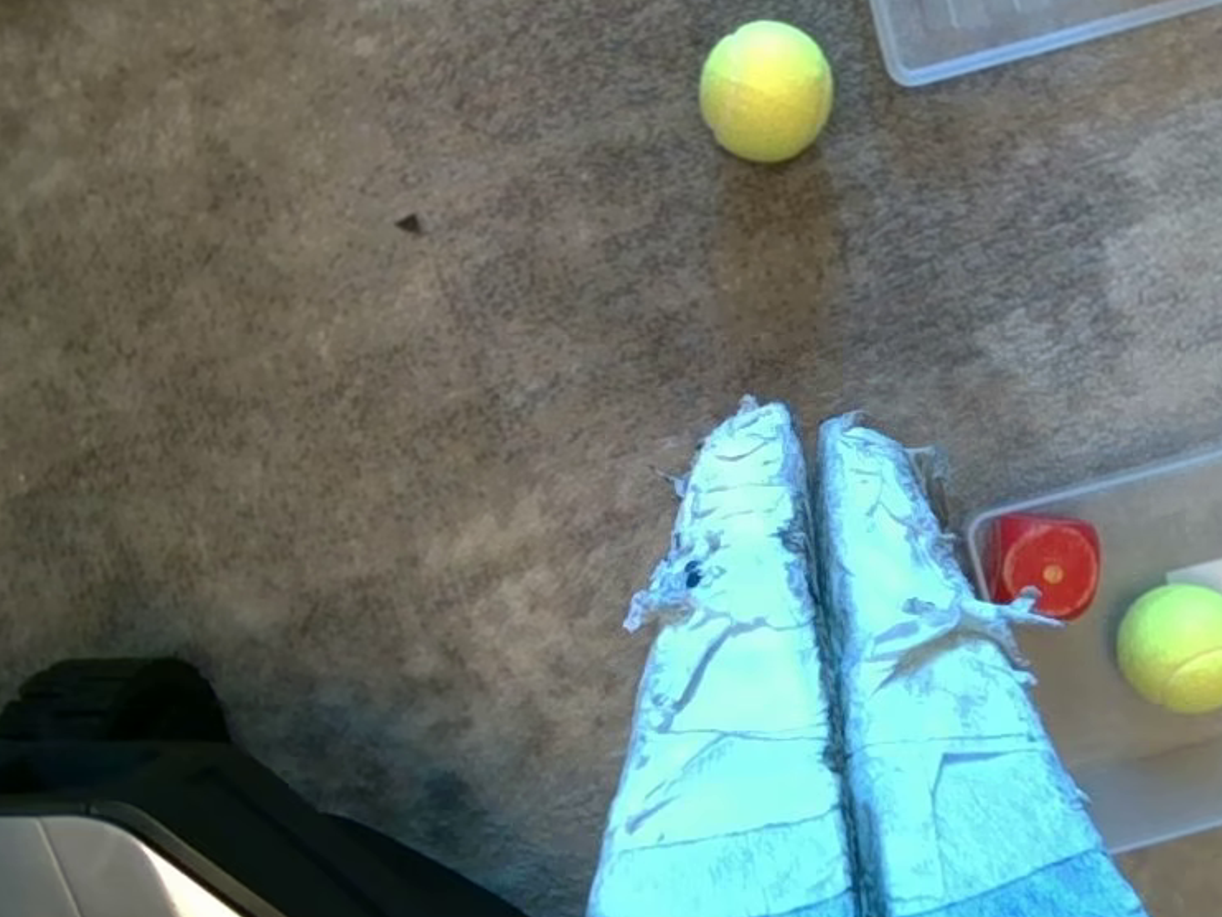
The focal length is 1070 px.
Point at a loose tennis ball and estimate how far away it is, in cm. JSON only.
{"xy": [767, 88], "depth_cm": 50.2}
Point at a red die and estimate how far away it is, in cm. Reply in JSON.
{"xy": [1044, 561], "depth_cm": 51.9}
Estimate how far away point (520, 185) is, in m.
0.571
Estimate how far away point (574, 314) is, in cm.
57.6
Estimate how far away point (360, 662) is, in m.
0.598
